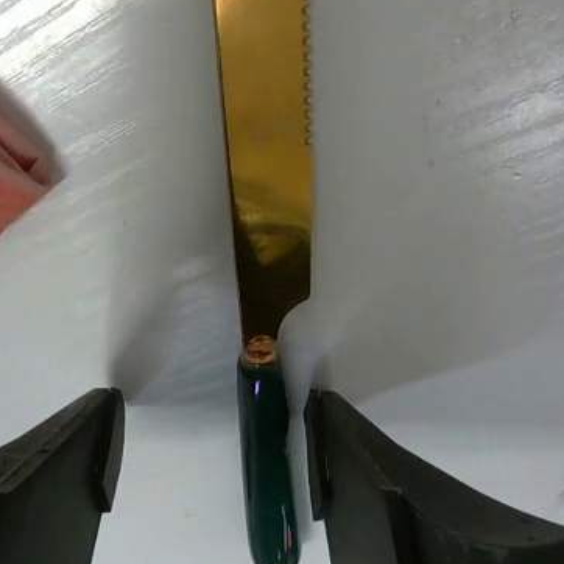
(1) In a depth map from this camera where larger values mean farther, would the green-handled utensil at column 262, row 21 have a smaller value than the dark green utensil handle at column 273, row 533?
Solution: yes
(2) If this photo were flipped upside down, would the green-handled utensil at column 262, row 21 appear below the dark green utensil handle at column 273, row 533?
Solution: yes
